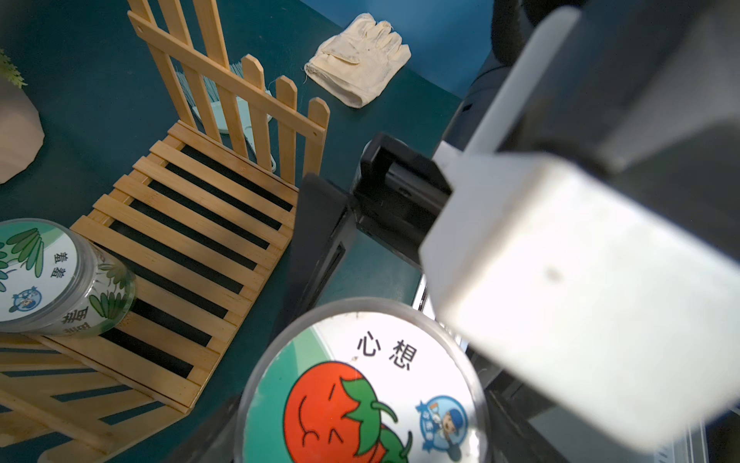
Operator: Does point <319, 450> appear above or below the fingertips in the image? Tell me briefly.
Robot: Point <319, 450> appears below the fingertips in the image.
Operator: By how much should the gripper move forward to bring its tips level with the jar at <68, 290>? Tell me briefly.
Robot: 10.5cm or so.
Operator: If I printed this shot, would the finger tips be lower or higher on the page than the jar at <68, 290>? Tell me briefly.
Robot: The finger tips are lower in the shot.
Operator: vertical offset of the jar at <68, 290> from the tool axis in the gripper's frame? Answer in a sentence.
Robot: You'd move 2.6cm down.
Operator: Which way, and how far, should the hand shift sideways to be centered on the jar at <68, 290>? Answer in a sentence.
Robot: I'd say 23.0cm left.
